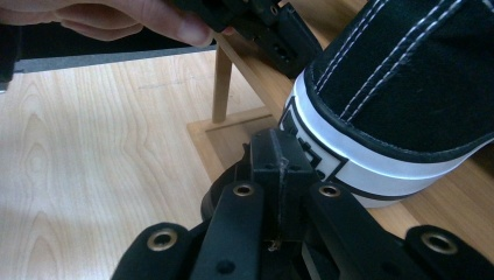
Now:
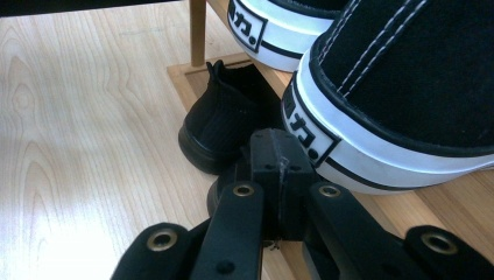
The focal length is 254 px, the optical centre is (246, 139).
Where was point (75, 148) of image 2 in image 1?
[87, 220]
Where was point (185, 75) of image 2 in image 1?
[206, 132]
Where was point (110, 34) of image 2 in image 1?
[129, 88]
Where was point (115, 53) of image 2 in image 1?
[134, 108]
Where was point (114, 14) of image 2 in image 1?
[134, 67]
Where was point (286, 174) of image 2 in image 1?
on the gripper
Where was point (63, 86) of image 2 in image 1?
[79, 146]
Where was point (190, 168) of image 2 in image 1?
hidden
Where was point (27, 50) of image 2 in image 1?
[46, 107]
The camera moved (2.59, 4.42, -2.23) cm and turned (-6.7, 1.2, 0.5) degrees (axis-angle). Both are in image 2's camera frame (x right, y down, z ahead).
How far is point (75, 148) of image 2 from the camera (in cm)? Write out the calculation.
Match in image 1: (87, 220)
Lens distortion: small
Corrected for the turn = (87, 220) rotated by (6.7, -1.2, -0.5) degrees = (85, 191)
Disparity in y = 191 - 148 = 43 px
Pixels from centre = 191 - 139 = 52 px
Depth = (focal length × move down - pixels from centre × move ahead) / disparity = (254 × 4.42 - 52 × (-2.23)) / 43 = (1122.68 - (-115.96)) / 43 = 1238.64 / 43 = 28.8 cm
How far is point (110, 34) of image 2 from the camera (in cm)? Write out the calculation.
Match in image 1: (129, 88)
Lens distortion: small
Corrected for the turn = (129, 88) rotated by (6.7, -1.2, -0.5) degrees = (118, 57)
Disparity in y = 57 - 34 = 23 px
Pixels from centre = 57 - 139 = -82 px
Depth = (focal length × move down - pixels from centre × move ahead) / disparity = (254 × 4.42 - (-82) × (-2.23)) / 23 = (1122.68 - 182.86) / 23 = 939.82 / 23 = 40.9 cm
